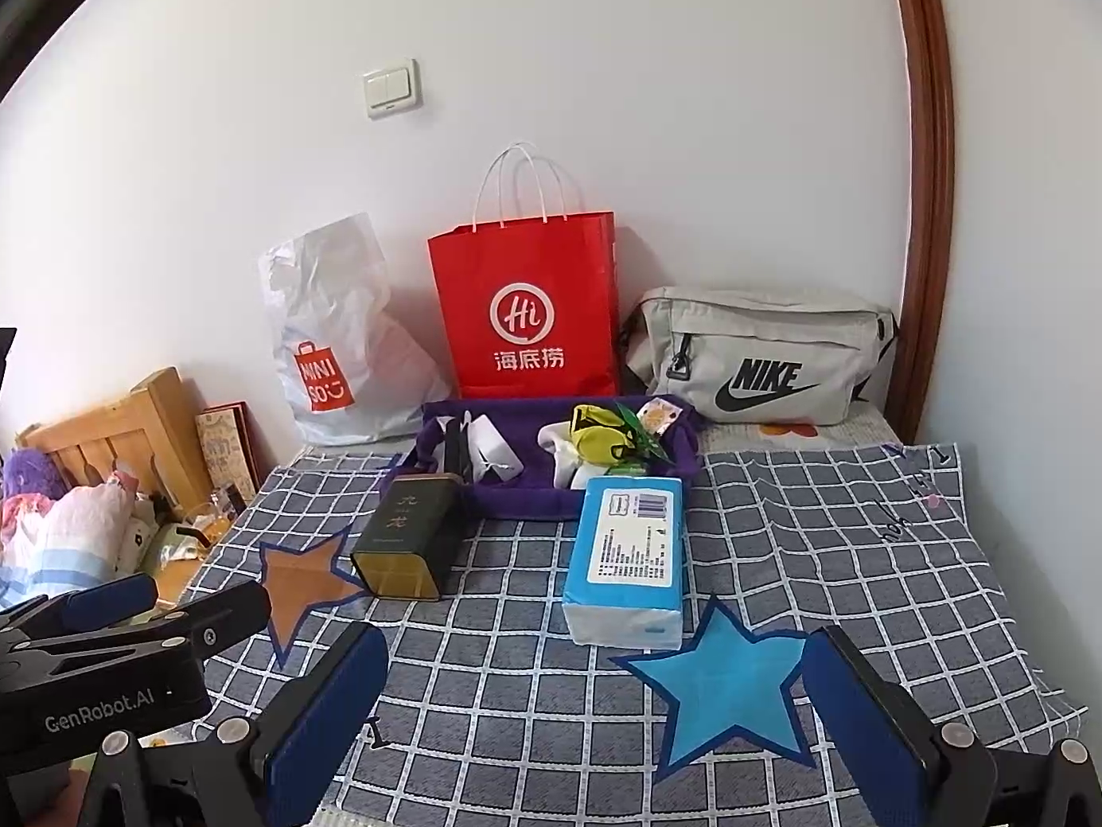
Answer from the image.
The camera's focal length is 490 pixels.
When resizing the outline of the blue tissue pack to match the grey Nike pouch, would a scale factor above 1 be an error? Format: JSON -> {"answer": "no"}
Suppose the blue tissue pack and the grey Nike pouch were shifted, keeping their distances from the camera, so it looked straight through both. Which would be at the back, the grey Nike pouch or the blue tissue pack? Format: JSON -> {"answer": "the grey Nike pouch"}
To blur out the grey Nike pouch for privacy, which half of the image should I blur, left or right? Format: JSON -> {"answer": "right"}
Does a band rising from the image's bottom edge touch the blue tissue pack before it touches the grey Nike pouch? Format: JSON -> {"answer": "yes"}
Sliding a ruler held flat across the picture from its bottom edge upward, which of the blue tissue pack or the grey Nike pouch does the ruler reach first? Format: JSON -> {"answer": "the blue tissue pack"}
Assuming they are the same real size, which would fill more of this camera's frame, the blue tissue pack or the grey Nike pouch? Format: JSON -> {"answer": "the blue tissue pack"}
